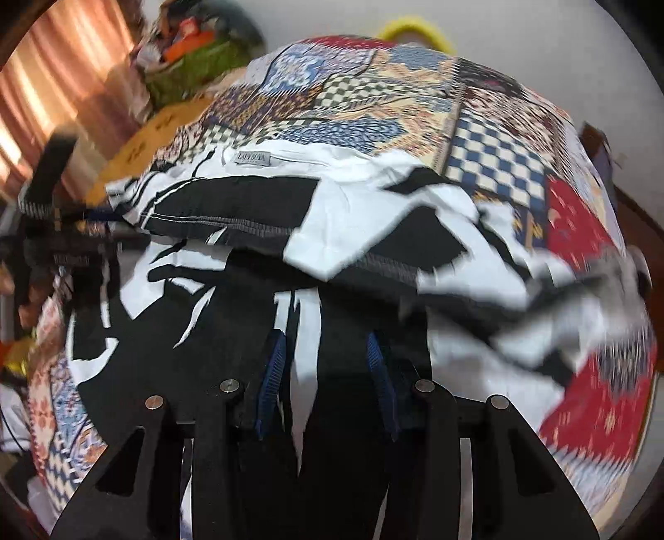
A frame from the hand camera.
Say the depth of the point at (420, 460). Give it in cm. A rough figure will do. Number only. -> 5
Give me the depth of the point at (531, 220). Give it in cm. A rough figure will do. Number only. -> 14
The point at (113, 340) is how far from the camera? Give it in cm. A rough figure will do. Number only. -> 13
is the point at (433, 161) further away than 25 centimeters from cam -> no
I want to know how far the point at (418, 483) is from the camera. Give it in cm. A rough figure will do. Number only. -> 4
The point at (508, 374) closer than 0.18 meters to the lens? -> yes
